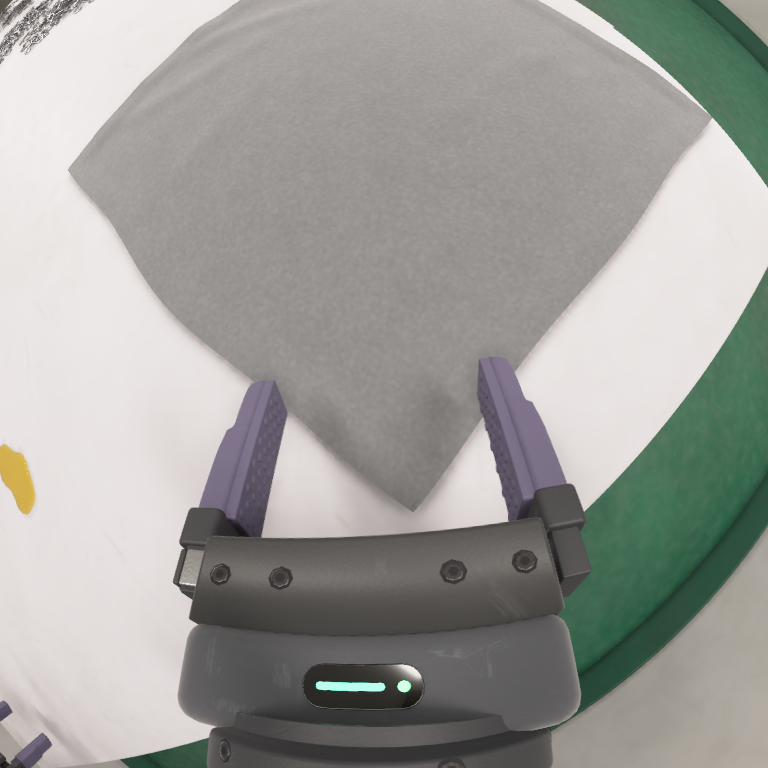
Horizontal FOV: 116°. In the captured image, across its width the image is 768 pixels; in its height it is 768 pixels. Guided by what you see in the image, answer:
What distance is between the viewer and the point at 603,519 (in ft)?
2.824

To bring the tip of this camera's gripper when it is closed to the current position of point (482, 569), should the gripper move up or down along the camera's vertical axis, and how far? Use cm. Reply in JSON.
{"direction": "down", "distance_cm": 3.2}

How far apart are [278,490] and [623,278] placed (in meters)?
0.196

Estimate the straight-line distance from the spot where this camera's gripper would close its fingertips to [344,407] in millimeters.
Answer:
35

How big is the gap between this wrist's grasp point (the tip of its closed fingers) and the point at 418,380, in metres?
0.033

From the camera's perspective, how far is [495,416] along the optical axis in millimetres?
105

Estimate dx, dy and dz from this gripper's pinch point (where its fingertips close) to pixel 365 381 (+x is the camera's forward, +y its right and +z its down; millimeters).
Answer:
(30, -6, -2)

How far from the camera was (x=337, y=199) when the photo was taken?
16.3cm

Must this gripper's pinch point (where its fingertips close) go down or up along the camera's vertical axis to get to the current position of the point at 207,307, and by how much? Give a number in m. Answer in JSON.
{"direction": "up", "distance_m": 0.038}

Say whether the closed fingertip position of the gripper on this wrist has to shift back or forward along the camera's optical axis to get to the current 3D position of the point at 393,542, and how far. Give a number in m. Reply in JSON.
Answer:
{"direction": "back", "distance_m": 0.064}

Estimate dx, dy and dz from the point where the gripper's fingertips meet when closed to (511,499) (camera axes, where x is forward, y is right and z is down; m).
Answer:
(-0.039, 0.035, 0.029)

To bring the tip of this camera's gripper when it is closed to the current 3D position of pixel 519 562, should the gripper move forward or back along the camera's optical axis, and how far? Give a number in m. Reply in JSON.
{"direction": "back", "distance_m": 0.071}

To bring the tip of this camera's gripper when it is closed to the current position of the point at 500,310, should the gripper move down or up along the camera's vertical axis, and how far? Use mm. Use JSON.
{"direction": "up", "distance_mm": 33}

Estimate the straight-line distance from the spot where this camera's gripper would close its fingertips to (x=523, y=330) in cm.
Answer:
7.1

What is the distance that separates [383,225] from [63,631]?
0.375 m

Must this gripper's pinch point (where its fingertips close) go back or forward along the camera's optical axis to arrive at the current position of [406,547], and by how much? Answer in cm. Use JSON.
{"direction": "back", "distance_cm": 6.5}

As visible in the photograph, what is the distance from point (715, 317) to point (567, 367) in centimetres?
10.5

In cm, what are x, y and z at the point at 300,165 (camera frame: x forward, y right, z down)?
(16.4, -4.2, -10.9)

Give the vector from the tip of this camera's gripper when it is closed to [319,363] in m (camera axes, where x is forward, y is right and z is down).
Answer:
(0.032, -0.026, -0.010)

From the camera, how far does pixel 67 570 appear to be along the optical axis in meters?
0.178
